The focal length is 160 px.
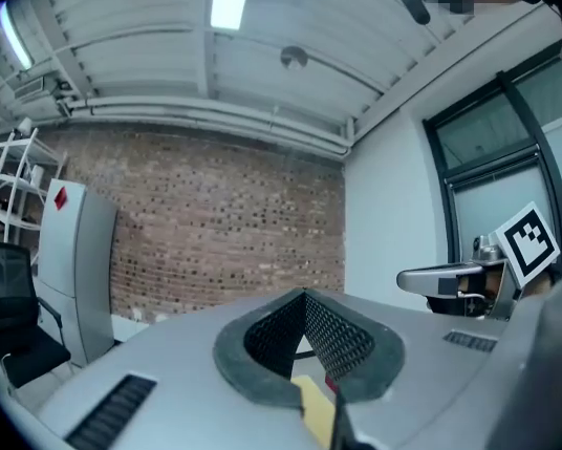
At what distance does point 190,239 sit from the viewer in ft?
4.668

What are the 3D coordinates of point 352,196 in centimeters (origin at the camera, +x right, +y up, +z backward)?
(87.5, 34.2, -178.5)

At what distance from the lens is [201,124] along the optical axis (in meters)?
1.444

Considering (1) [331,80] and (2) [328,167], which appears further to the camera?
(2) [328,167]

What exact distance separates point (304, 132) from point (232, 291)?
177.3 centimetres

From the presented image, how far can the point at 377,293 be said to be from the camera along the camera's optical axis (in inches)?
50.65

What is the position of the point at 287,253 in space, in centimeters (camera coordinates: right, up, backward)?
(6.9, -29.8, -165.3)

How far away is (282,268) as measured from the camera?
5.306ft

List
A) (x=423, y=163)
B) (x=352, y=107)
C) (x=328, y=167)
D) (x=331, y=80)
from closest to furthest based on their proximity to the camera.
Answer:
(x=423, y=163)
(x=331, y=80)
(x=352, y=107)
(x=328, y=167)

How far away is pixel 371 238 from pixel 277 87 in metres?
1.839

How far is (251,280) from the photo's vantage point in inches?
59.94

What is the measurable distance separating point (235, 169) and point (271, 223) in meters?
0.693

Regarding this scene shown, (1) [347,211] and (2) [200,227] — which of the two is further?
(1) [347,211]

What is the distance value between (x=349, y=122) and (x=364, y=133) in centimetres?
23.4

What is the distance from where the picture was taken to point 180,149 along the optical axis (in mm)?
1469

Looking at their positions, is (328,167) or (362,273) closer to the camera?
(362,273)

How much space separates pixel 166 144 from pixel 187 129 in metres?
0.286

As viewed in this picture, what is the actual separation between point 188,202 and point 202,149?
0.602m

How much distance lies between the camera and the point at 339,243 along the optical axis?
182.8 cm

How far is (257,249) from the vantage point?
5.181ft

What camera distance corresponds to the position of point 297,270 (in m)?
1.655

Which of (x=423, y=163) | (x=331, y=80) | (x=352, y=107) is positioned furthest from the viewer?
(x=352, y=107)

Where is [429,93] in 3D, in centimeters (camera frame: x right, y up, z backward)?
(125.2, 112.2, -73.6)
